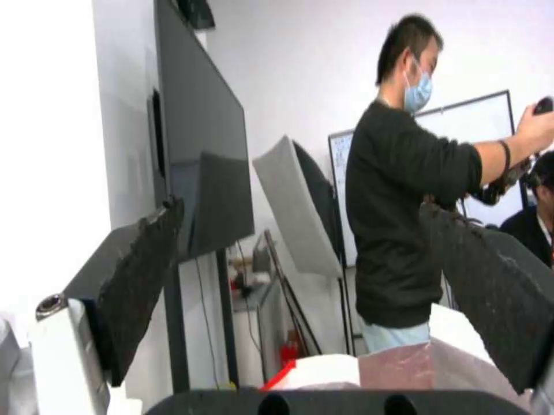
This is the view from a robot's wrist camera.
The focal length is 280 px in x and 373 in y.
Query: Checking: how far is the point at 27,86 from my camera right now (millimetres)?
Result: Estimated at 823 millimetres.
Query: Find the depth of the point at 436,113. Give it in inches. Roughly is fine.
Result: Estimated at 97 inches.
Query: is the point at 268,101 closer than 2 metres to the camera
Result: no
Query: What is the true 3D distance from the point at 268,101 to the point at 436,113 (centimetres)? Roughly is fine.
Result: About 157 centimetres.
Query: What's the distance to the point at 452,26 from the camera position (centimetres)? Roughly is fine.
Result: 262 centimetres, roughly.
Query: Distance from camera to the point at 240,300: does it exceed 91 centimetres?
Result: yes
